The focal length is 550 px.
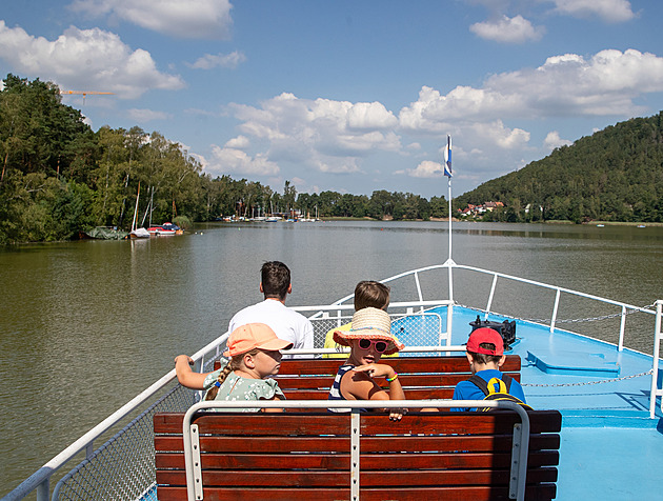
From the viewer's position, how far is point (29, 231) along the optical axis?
4375 cm

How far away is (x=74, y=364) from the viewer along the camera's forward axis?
12.1 meters

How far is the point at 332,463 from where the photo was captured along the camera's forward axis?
2.75m

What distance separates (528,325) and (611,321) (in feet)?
26.5

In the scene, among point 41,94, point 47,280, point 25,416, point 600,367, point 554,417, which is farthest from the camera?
point 41,94

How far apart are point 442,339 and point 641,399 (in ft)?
10.3

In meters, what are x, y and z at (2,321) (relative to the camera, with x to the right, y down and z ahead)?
(-9.65, 2.08, 16.20)

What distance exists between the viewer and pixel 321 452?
2752 mm

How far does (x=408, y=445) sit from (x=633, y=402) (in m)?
4.74

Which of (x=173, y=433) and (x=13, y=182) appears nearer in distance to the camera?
(x=173, y=433)

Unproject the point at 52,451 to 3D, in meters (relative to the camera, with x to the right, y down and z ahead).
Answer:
(-3.99, 2.86, 7.89)

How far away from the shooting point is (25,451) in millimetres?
7902

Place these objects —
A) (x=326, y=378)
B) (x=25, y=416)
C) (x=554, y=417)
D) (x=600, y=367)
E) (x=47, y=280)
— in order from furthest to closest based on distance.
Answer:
(x=47, y=280) → (x=25, y=416) → (x=600, y=367) → (x=326, y=378) → (x=554, y=417)

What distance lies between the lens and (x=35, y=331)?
1511cm

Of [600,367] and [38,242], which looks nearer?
[600,367]

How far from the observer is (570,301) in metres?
21.9

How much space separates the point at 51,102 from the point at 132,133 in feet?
32.2

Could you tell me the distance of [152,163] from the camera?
69.7 meters

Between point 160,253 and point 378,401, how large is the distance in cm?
4234

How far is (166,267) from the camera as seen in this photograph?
107 feet

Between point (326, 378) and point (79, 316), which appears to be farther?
point (79, 316)

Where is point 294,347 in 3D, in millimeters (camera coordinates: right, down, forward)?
(-316, 823, 4672)

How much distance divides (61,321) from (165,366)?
6.36m
